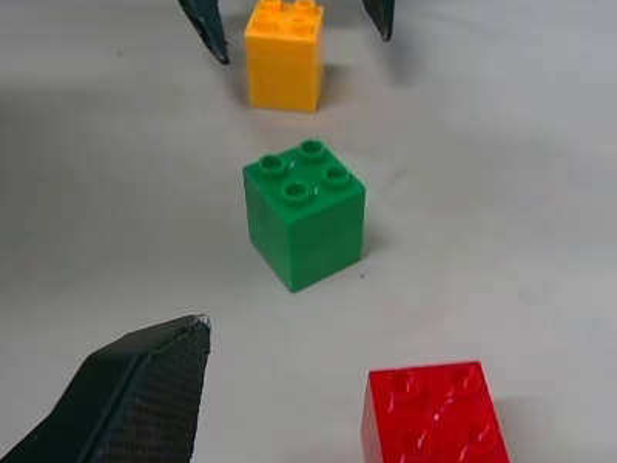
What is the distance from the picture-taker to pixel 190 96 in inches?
11.16

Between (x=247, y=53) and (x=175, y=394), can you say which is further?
(x=247, y=53)

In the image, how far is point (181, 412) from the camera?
0.285 ft

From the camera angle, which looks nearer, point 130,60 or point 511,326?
point 511,326

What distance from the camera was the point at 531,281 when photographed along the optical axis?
0.697 ft

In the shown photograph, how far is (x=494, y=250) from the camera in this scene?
0.223 meters

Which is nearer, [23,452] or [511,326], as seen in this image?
[23,452]

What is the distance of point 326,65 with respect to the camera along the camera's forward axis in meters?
0.301

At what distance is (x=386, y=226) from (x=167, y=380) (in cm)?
15.8

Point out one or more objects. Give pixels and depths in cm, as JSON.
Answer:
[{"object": "red cube", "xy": [435, 440], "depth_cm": 13.2}]

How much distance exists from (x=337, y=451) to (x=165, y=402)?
0.100m

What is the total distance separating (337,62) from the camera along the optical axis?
303mm

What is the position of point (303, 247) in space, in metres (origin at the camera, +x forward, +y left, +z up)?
(0.194, 0.001, -0.005)

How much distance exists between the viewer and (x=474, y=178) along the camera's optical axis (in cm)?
24.9

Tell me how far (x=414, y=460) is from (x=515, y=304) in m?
0.094

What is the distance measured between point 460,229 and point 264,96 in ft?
0.342

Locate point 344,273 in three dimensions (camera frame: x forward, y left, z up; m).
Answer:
(0.216, -0.013, -0.015)

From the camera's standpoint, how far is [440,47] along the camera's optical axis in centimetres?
31.5
